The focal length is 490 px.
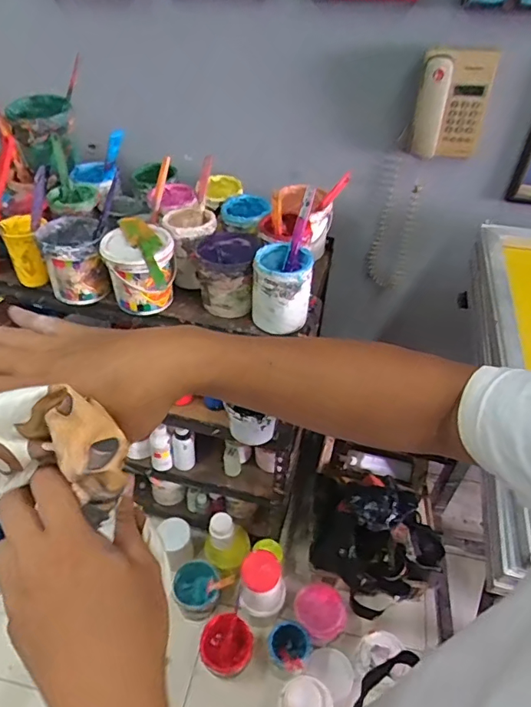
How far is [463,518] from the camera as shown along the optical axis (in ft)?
4.768

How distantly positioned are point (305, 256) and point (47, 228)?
0.492 meters

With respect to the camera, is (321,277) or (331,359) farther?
(321,277)

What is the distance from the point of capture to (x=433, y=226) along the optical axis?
1.020 meters

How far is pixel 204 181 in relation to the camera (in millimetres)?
981

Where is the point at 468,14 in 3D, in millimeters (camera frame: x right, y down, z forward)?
(274, -458, 663)

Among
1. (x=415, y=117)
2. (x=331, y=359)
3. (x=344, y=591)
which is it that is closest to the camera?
(x=331, y=359)

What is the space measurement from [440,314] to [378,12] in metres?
0.634

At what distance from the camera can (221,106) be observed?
1.176m

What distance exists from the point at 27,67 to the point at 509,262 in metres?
1.133

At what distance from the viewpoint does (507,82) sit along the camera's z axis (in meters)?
0.750

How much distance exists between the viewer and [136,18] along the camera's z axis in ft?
3.382

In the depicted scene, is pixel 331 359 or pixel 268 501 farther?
pixel 268 501

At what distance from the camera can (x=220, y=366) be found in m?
0.306

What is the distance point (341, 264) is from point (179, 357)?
3.061ft

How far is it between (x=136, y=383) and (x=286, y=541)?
4.376ft

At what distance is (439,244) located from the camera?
1041 millimetres

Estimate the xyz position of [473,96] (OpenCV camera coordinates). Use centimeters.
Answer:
(34.1, -42.1, 80.2)

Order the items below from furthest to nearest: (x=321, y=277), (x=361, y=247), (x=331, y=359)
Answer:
(x=361, y=247), (x=321, y=277), (x=331, y=359)

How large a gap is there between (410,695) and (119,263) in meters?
0.715

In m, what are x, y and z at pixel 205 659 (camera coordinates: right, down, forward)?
(-0.145, 0.736, 1.181)

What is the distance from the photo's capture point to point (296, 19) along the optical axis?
33.57 inches

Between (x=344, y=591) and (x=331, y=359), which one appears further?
(x=344, y=591)
